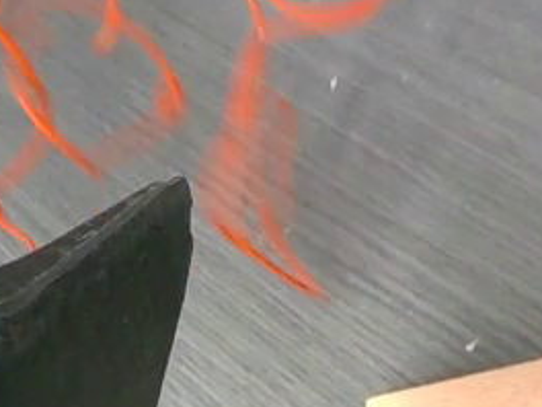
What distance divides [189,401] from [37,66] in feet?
0.470

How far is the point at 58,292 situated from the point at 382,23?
202 mm

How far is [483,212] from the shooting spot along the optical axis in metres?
0.258

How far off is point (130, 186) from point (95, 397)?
0.210m

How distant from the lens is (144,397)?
0.137 meters

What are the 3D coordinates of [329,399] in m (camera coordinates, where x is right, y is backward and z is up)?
(0.019, -0.273, -0.058)

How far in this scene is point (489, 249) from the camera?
256 mm

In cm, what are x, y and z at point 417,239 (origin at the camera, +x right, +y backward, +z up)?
(4.5, -26.7, -1.1)

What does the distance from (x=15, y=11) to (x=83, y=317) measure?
0.921ft

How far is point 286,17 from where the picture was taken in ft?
0.995

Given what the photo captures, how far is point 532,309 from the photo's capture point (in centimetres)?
24.7

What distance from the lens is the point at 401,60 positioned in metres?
0.280

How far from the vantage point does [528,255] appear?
249 mm

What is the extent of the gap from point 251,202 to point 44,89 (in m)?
0.104

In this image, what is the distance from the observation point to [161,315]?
143 millimetres

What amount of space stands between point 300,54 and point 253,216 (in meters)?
0.056

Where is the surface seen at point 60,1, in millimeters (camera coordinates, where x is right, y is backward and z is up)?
(-80, -355, 79)

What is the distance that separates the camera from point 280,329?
0.285 m
